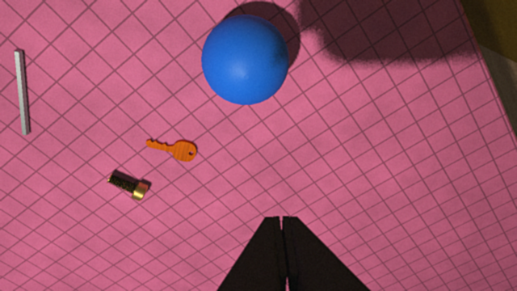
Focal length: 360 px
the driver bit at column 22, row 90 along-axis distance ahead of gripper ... 0.167 m
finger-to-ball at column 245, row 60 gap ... 0.119 m
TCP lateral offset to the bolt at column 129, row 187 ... 0.110 m left
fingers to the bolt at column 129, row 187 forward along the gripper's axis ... 0.165 m
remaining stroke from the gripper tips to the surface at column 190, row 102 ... 0.173 m
